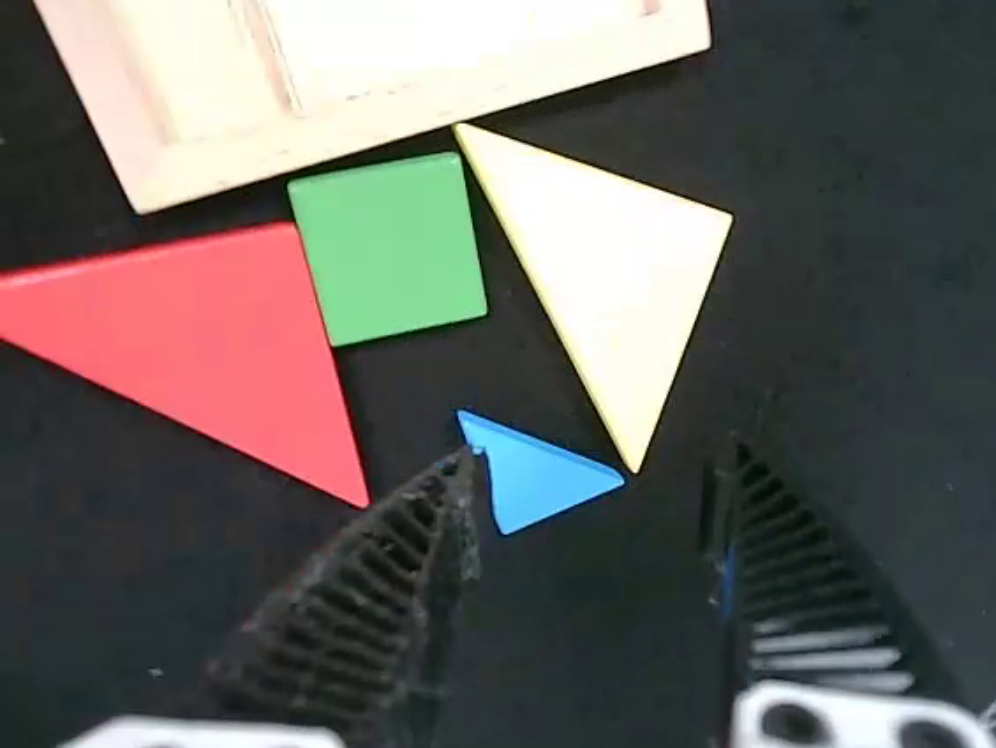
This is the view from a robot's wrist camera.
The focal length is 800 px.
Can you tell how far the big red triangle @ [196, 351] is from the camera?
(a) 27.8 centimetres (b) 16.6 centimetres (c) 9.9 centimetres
b
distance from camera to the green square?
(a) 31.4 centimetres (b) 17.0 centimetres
b
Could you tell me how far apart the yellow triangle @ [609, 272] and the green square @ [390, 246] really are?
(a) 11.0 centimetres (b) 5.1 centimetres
b
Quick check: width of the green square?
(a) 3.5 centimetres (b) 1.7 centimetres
a
